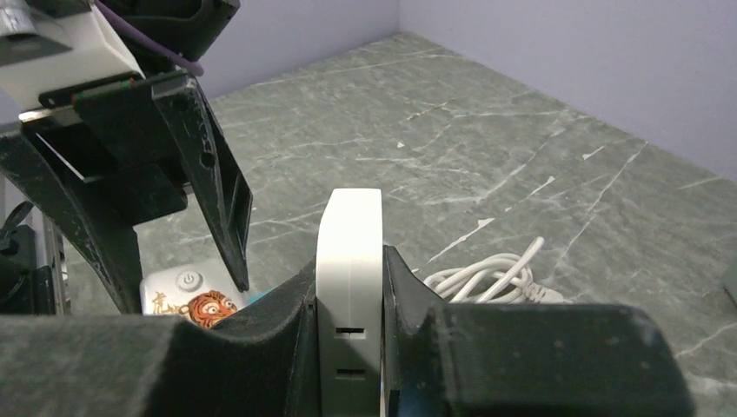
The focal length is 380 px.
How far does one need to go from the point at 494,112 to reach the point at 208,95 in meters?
0.50

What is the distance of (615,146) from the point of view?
0.52 meters

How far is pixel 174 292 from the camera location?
8.81 inches

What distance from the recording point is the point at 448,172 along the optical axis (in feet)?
1.64

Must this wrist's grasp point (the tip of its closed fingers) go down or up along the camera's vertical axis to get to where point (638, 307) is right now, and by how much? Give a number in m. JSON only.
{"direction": "down", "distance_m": 0.076}

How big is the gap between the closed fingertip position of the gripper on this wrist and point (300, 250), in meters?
0.29

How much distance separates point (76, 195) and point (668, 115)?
62.6cm

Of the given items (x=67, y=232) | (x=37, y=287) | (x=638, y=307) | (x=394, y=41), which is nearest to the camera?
(x=67, y=232)

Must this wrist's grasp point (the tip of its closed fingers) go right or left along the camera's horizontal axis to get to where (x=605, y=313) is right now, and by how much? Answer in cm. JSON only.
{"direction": "right", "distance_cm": 2.7}

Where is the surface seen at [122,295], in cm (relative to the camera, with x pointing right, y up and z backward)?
(-14.5, -5.1, -21.3)

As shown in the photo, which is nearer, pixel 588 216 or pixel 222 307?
pixel 222 307

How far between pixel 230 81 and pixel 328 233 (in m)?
0.69

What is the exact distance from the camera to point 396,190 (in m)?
0.48

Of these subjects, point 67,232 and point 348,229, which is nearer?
point 348,229

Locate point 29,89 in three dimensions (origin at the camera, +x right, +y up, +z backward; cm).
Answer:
(-17.2, 5.9, -18.6)

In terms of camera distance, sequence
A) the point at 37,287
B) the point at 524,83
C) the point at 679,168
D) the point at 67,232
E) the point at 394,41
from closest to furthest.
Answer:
the point at 67,232 < the point at 37,287 < the point at 679,168 < the point at 524,83 < the point at 394,41

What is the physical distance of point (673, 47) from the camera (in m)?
0.45

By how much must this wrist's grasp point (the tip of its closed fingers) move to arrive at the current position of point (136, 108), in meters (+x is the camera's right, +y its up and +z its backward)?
(-0.122, 0.072, -0.051)

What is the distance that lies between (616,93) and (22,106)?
0.63 metres

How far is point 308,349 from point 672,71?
573 mm

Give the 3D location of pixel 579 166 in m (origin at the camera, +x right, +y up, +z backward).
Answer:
(0.269, 0.053, -0.495)

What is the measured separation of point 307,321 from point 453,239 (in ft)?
1.15

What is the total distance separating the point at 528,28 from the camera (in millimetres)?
599

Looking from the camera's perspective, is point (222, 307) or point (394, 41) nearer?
point (222, 307)

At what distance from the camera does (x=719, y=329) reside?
0.33 metres

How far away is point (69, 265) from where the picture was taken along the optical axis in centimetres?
42.9

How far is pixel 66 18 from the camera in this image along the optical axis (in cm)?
17.2
